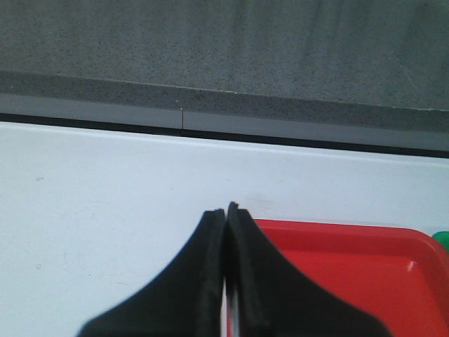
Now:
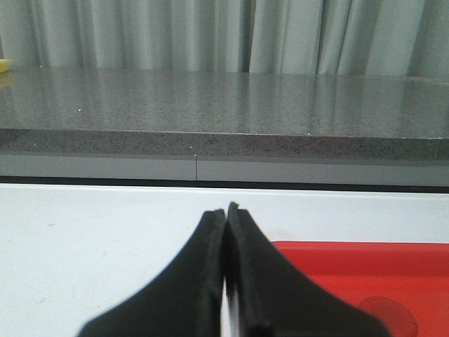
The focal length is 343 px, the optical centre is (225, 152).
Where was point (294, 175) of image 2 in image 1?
[279, 131]
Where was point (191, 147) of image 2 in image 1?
[177, 101]
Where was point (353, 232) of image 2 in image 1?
[325, 201]
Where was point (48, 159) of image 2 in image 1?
[28, 101]
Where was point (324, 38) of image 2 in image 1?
out of view
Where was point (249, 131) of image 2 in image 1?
[238, 88]
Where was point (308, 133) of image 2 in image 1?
[299, 95]
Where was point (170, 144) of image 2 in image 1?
[155, 96]
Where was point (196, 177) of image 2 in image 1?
[181, 126]
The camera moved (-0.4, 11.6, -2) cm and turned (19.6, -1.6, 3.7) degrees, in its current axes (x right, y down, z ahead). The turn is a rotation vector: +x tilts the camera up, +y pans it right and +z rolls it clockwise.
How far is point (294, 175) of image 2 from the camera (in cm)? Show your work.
In image 1: (279, 131)
Lens distortion: small
Corrected for the turn = (279, 131) rotated by (-19.6, 1.6, -3.7) degrees = (294, 247)
Disparity in y = 247 - 175 = 72 px
Pixels from centre = 247 - 152 = 95 px
Depth = (focal length × move down - pixels from centre × move ahead) / disparity = (343 × 11.6 - 95 × (-2)) / 72 = (3978.8 - (-190)) / 72 = 4168.8 / 72 = 57.9 cm
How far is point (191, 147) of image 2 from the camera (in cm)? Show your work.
In image 1: (177, 101)
Lens distortion: small
Corrected for the turn = (177, 101) rotated by (-19.6, 1.6, -3.7) degrees = (187, 222)
Disparity in y = 222 - 147 = 75 px
Pixels from centre = 222 - 152 = 70 px
Depth = (focal length × move down - pixels from centre × move ahead) / disparity = (343 × 11.6 - 70 × (-2)) / 75 = (3978.8 - (-140)) / 75 = 4118.8 / 75 = 54.9 cm
